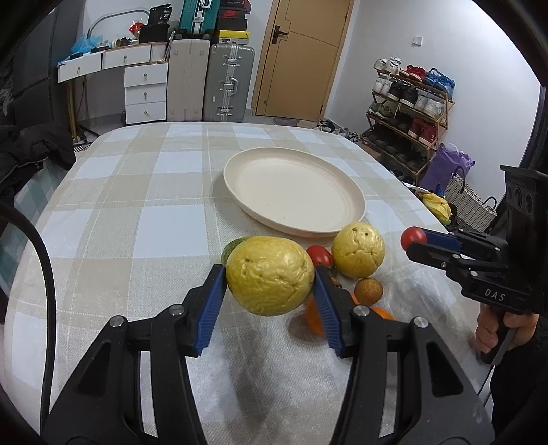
For a two-finger grasp, how wide is the wrinkled yellow round fruit at column 269, row 271, in mm? A rough figure will do. Just the number.
47
Could you tell me how far apart the cream round plate at column 291, row 190 and the wrinkled yellow round fruit at column 269, row 271 really are, in mm? A rough figure will do. Just the number.
207
